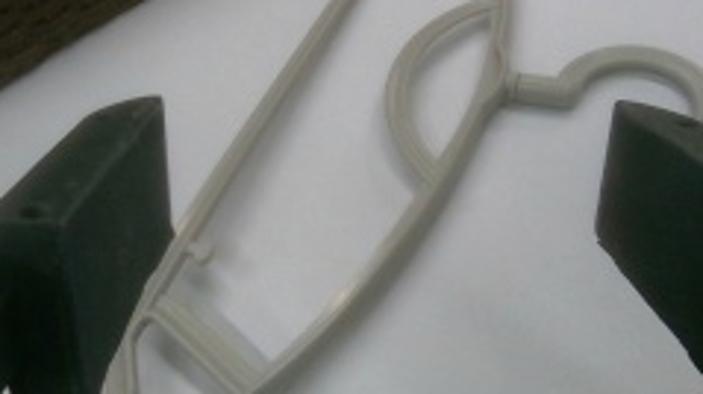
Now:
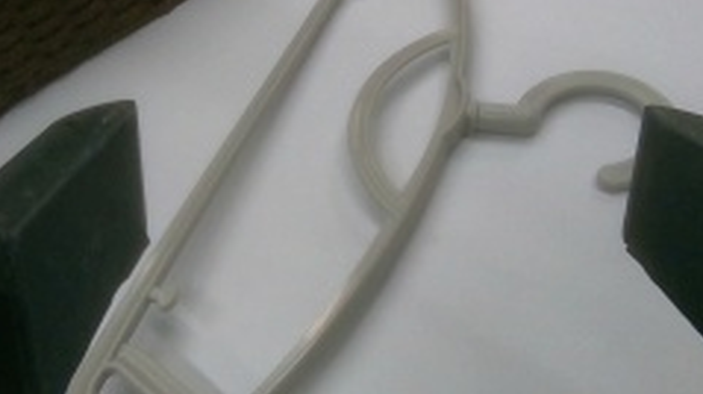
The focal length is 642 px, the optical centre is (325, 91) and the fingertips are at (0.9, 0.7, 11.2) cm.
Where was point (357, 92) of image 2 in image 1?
[394, 58]
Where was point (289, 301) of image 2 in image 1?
[322, 262]
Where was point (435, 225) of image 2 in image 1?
[469, 194]
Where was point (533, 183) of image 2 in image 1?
[571, 157]
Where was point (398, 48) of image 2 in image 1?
[437, 15]
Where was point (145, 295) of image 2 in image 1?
[182, 249]
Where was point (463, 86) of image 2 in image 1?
[502, 56]
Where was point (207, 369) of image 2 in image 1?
[240, 323]
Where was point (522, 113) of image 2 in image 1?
[562, 85]
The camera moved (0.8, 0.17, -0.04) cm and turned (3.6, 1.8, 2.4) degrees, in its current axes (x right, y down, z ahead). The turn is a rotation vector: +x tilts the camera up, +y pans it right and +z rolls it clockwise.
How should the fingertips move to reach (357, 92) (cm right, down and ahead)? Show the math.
Same point in image 1: (394, 58)
Lens distortion: small
Corrected for the turn = (394, 58) rotated by (-3.6, -1.8, -2.4) degrees = (373, 96)
Shift in x = 373 - 357 = 16 px
Pixels from centre = 373 - 325 = 48 px
Depth = (focal length · move right - pixels from centre · move ahead) / shift = (642 · 0.8 - 48 · (-0.04)) / 16 = (513.6 - (-1.92)) / 16 = 515.52 / 16 = 32.2 cm
Right of the camera = (x - centre x) · depth / focal length = (357 - 325) · 32.2 / 642 = 1.6 cm
Down from the camera = (y - centre y) · depth / focal length = (92 - 91) · 32.2 / 642 = 0.1 cm
From the fingertips = (right, down, depth) - fingertips = (1.6, 0.1, 32.2) - (0.9, 0.7, 11.2) = (0.7, -0.6, 21.0) cm
Is that point where the fingertips would close? no
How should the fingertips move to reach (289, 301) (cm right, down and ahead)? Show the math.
Same point in image 1: (322, 262)
Lens distortion: small
Corrected for the turn = (322, 262) rotated by (-3.6, -1.8, -2.4) degrees = (310, 306)
Shift in x = 310 - 289 = 21 px
Pixels from centre = 310 - 325 = -15 px
Depth = (focal length · move right - pixels from centre · move ahead) / shift = (642 · 0.8 - (-15) · (-0.04)) / 21 = (513.6 - 0.6) / 21 = 513 / 21 = 24.4 cm
Right of the camera = (x - centre x) · depth / focal length = (289 - 325) · 24.4 / 642 = -1.4 cm
Down from the camera = (y - centre y) · depth / focal length = (301 - 91) · 24.4 / 642 = 8.0 cm
From the fingertips = (right, down, depth) - fingertips = (-1.4, 8.0, 24.4) - (0.9, 0.7, 11.2) = (-2.3, 7.3, 13.2) cm
Is that point where the fingertips would close? no
